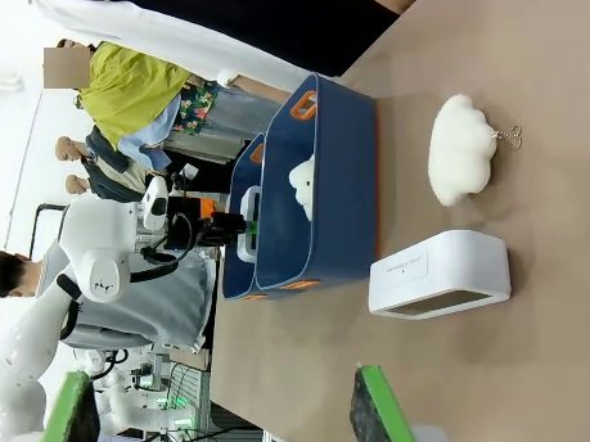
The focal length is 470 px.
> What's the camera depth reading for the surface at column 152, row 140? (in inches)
87.5 in
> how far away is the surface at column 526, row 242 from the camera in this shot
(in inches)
14.1 in
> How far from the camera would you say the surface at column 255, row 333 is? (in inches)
37.9 in
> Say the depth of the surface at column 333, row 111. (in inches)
22.8 in
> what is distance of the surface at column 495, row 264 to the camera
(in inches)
13.9 in
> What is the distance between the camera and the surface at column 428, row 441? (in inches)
4.0 in
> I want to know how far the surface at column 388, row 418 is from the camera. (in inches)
4.2 in
